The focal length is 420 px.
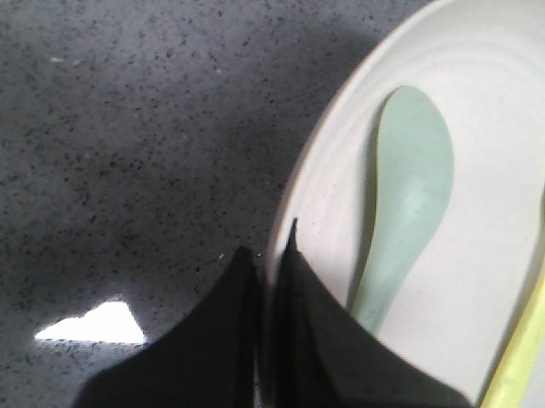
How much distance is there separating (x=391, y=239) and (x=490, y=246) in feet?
0.206

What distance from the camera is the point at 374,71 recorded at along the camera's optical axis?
0.141 m

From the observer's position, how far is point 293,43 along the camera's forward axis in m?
0.258

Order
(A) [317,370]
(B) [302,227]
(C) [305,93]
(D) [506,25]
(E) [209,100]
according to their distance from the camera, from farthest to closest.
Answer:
(C) [305,93] → (E) [209,100] → (D) [506,25] → (B) [302,227] → (A) [317,370]

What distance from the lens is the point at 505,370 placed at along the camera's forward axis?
207 mm

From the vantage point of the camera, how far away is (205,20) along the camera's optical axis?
0.758 ft

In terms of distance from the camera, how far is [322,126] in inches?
4.71

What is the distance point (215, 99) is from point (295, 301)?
6.37 inches

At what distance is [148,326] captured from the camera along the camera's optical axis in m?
0.207

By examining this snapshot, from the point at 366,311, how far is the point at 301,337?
9.8 cm

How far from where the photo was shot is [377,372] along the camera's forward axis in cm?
6.5

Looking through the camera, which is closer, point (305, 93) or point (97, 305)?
point (97, 305)

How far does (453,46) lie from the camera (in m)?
0.165

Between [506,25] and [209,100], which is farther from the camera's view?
[209,100]

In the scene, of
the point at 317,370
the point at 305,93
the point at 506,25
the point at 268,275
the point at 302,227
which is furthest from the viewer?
the point at 305,93

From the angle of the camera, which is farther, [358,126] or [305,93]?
[305,93]

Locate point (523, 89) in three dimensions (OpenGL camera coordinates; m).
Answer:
(0.114, 0.044, -0.192)

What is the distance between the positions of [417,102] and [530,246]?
105mm

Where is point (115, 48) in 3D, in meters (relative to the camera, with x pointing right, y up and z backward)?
(-0.078, 0.067, -0.207)

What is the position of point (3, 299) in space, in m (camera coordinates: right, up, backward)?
(-0.115, -0.049, -0.179)

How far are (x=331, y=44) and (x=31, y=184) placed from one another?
19.2 centimetres

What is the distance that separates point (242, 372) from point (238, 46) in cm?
20.1

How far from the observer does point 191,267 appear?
21.8 centimetres
